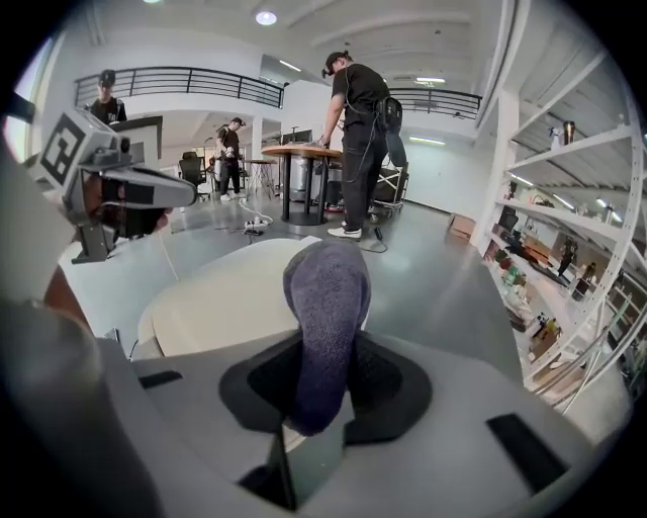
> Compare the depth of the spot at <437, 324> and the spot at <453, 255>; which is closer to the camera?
the spot at <437, 324>
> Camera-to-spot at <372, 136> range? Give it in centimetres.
86.7 centimeters
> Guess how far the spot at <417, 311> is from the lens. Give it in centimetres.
66.7 centimeters
